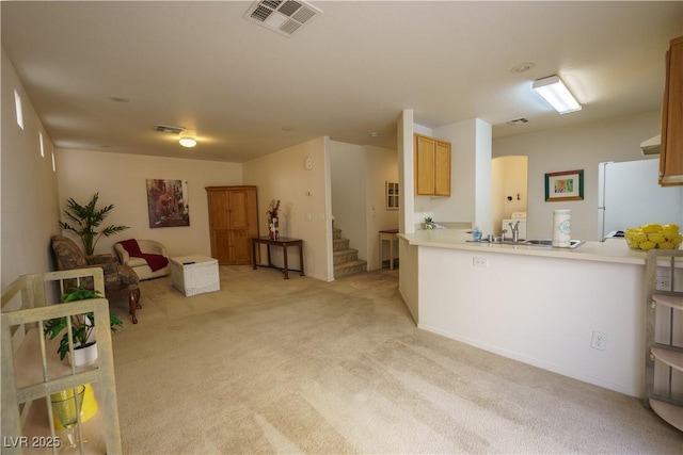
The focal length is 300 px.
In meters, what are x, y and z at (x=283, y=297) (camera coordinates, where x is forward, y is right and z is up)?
(4.25, -0.83, -1.01)

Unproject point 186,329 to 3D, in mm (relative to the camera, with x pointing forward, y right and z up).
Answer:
(3197, -1674, -1105)

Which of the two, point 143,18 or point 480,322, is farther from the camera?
point 480,322

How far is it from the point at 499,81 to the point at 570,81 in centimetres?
71

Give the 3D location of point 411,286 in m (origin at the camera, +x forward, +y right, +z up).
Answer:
(3.51, 0.83, -0.69)

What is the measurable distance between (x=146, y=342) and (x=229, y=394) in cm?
140

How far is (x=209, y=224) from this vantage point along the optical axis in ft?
23.1

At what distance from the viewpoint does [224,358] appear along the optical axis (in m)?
2.56

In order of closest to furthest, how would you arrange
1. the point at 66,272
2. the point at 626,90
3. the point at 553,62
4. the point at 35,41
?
the point at 66,272 < the point at 35,41 < the point at 553,62 < the point at 626,90

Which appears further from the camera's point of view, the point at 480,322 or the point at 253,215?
the point at 253,215

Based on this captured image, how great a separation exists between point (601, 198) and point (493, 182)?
2695mm

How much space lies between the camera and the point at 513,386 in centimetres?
208

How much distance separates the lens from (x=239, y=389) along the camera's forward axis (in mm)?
2121

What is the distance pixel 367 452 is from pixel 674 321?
78.5 inches

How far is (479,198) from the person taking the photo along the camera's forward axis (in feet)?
13.8

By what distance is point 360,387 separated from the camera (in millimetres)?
2104

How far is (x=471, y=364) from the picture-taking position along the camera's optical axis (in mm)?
2361

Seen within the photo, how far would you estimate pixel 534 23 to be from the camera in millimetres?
1930

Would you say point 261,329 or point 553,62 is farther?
point 261,329

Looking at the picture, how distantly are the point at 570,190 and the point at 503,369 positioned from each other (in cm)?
366

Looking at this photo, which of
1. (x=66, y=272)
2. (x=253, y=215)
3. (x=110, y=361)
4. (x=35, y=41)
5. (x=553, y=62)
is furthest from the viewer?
(x=253, y=215)

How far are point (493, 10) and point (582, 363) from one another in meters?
2.46

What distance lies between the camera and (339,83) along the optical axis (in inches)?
109
